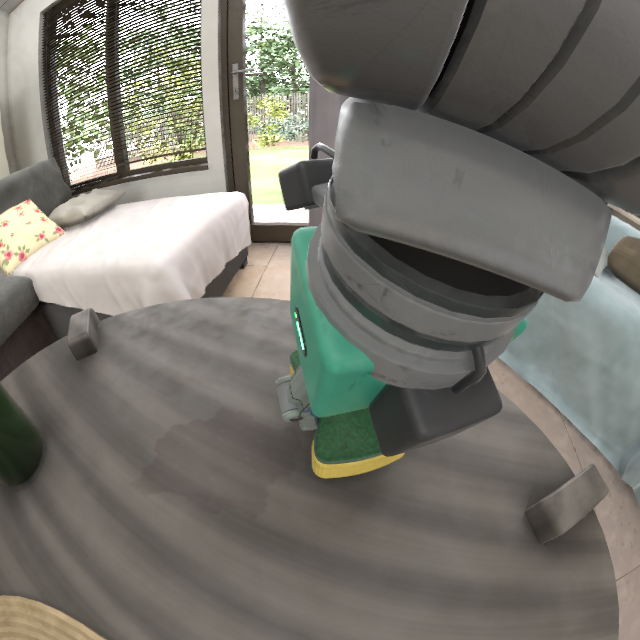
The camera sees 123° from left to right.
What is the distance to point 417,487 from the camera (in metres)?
0.180

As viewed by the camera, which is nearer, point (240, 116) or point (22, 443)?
point (22, 443)

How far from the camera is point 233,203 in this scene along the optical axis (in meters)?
1.225

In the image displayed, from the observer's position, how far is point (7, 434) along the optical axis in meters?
0.130

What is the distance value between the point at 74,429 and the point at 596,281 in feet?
4.074

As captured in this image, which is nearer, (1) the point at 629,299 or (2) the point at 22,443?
(2) the point at 22,443

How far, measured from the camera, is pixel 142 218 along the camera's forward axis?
1.076 m

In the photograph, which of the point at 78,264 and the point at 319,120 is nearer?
the point at 78,264

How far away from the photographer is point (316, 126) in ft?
4.078

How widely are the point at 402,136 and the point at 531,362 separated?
3.882ft

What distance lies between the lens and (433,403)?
73 mm

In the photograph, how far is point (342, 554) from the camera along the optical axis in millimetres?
144

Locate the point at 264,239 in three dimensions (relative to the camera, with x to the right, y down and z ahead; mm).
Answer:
(-350, -507, 1812)

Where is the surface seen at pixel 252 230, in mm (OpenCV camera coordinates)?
(-423, -560, 1779)

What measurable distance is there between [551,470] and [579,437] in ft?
2.994

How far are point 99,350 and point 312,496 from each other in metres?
0.286

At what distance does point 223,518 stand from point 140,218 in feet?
4.266

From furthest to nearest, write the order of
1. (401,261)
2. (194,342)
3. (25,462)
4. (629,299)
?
(629,299) → (194,342) → (25,462) → (401,261)

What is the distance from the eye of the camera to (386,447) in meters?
0.090

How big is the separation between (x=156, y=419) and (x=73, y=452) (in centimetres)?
9.1

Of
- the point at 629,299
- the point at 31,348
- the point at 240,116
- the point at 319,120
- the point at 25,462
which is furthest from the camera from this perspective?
the point at 240,116

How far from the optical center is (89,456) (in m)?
0.180

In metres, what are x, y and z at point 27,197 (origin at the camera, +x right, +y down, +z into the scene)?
(-1.633, -0.684, 0.985)
